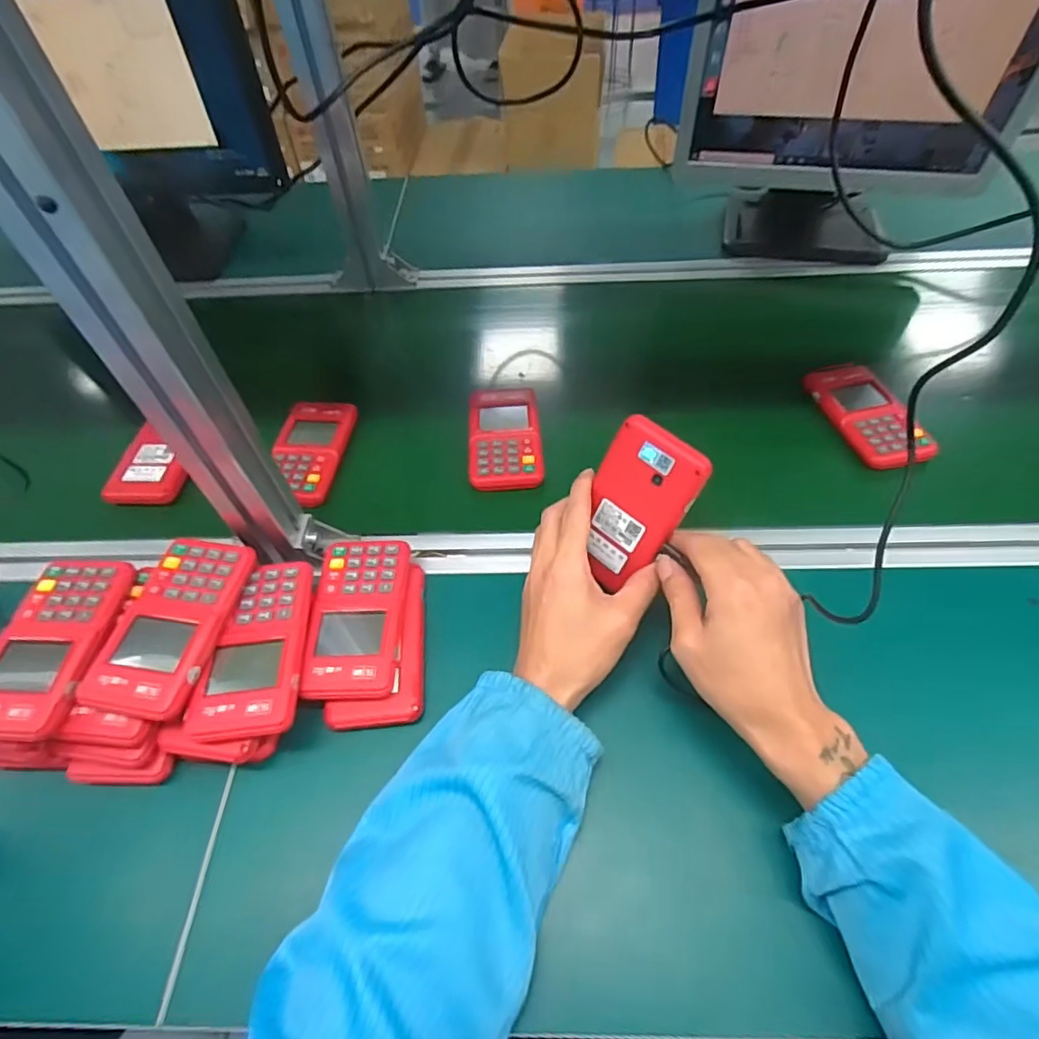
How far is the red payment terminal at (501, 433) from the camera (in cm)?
57.8
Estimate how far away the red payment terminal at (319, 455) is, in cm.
58.2
